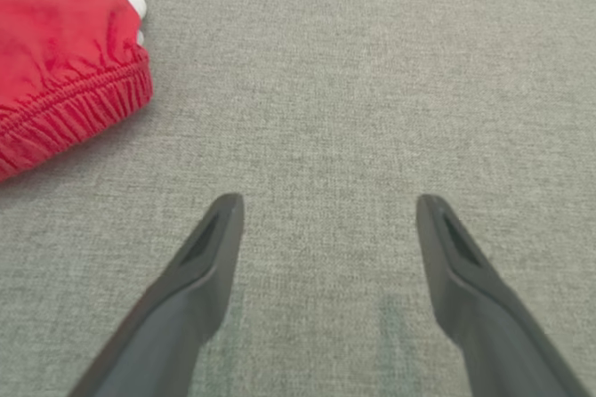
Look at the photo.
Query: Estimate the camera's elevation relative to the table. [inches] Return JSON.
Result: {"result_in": 4.9}
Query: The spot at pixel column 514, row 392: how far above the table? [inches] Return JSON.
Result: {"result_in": 2.3}
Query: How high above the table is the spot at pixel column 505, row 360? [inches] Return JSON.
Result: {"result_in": 2.3}
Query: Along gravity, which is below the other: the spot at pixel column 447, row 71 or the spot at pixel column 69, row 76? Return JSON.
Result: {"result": "spot at pixel column 447, row 71"}
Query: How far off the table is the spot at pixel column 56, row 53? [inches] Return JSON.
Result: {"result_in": 1.2}
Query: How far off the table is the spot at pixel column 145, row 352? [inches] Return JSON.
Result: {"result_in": 2.1}
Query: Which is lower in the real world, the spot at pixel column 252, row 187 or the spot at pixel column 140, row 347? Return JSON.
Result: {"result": "spot at pixel column 252, row 187"}
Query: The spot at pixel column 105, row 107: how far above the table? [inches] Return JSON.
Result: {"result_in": 0.7}
